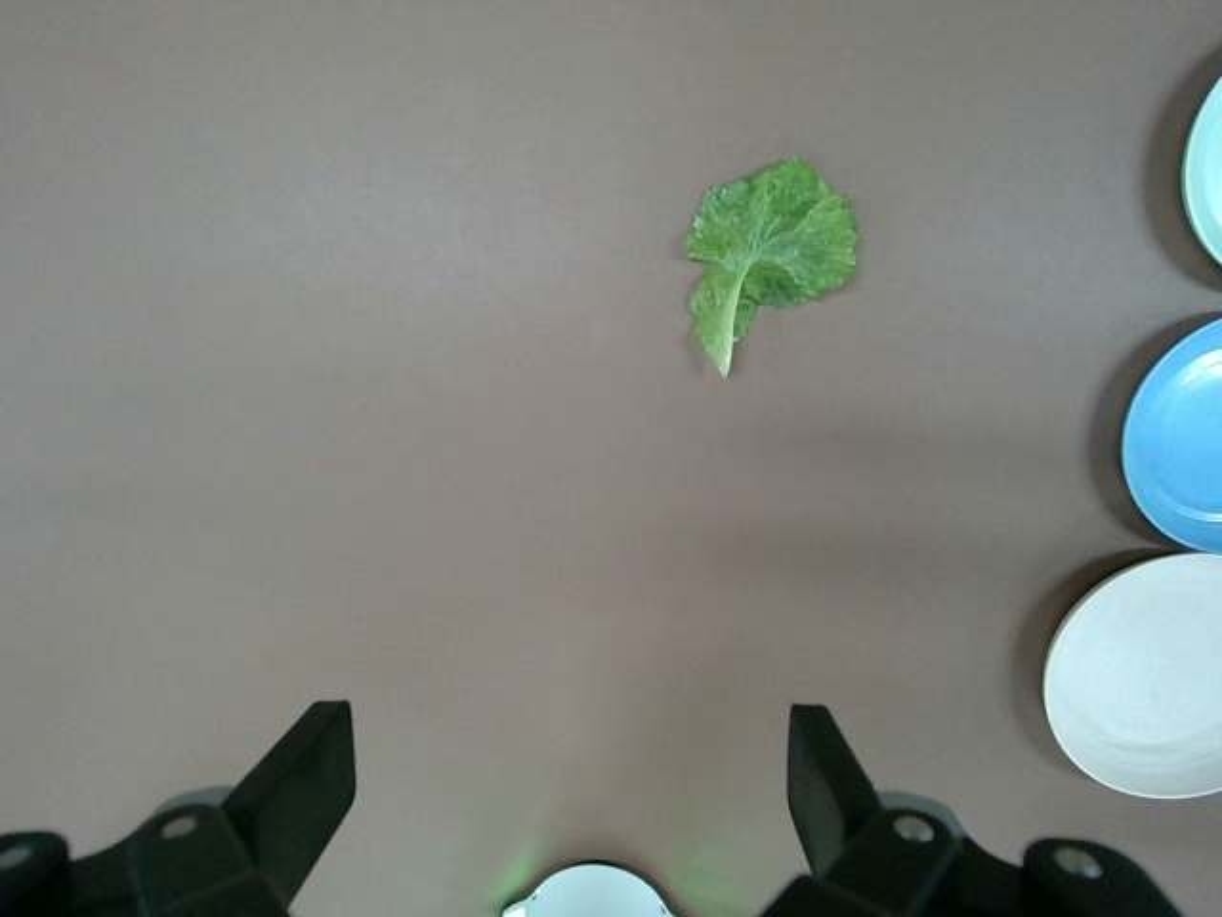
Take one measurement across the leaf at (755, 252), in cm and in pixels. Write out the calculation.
Real size ~ 14.1 cm
Edges: (689, 304), (834, 192)
Apparent size = sqrt((834 - 689)**2 + (304 - 192)**2) = 183 px
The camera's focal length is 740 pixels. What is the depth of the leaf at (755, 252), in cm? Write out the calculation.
Distance = focal length * real size / apparent size = 740 * 14.1 / 183 = 57.0 cm
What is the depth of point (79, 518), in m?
0.674
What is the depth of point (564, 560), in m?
0.658
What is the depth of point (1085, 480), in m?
0.619
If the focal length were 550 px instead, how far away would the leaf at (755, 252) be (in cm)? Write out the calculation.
Distance = focal length * real size / apparent size = 550 * 14.1 / 183 = 42.4 cm
